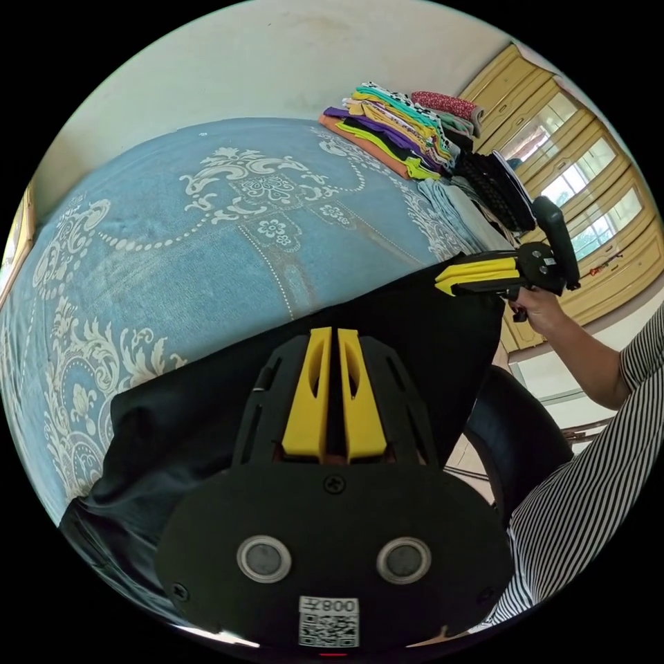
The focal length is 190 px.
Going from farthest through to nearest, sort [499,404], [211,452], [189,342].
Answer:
[499,404]
[189,342]
[211,452]

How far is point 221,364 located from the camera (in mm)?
226

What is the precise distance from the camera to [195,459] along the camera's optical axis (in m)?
0.165

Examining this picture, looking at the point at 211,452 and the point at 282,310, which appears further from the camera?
the point at 282,310

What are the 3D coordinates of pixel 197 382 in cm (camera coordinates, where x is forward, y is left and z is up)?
(20.4, 17.0, -5.5)

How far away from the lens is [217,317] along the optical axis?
25.2cm

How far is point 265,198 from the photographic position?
0.354 m

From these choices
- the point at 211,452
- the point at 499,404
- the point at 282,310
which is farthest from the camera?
the point at 499,404

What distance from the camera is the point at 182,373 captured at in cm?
20.1

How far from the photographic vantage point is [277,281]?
303 millimetres

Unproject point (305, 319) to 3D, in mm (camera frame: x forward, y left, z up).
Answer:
(295, 44, 30)

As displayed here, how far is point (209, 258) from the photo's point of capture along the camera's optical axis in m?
0.273

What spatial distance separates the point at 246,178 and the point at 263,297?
0.358 meters

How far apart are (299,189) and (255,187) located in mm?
110

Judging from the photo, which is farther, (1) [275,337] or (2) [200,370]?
(1) [275,337]

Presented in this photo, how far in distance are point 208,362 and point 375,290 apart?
1.007 feet

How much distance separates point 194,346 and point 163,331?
0.192 feet

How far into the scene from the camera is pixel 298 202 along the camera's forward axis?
383 mm

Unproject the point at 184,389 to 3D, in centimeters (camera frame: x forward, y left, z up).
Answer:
(19.4, 18.5, -6.2)

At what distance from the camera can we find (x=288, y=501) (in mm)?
43

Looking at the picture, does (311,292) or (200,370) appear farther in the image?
(311,292)

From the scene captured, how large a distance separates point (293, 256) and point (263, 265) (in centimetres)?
5.9

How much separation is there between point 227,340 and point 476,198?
1551 millimetres
